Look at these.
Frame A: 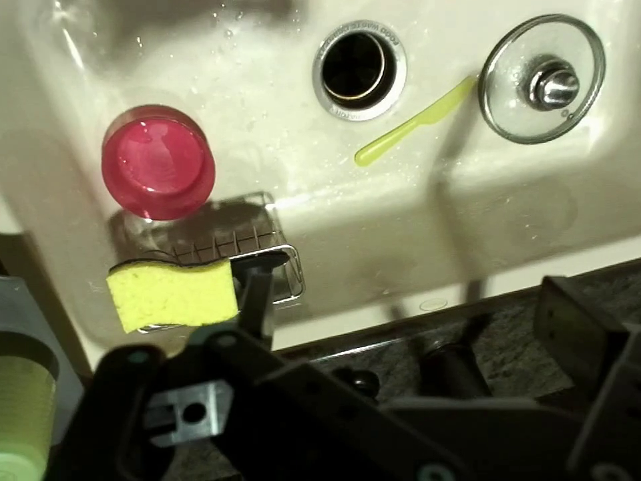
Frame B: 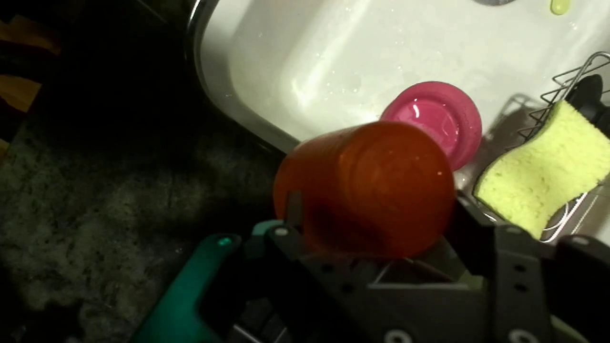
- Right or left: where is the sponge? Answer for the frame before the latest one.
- left
